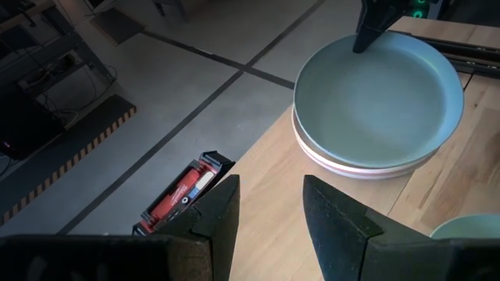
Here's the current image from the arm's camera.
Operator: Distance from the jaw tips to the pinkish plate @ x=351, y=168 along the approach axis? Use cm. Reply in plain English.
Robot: The forward offset of the pinkish plate @ x=351, y=168 from the gripper's fingertips along the gripper's pointing direction is 16.4cm.
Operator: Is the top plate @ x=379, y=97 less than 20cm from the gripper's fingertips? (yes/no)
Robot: no
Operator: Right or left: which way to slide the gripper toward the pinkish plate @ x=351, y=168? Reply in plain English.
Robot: Measured against the claw, the pinkish plate @ x=351, y=168 lies right.
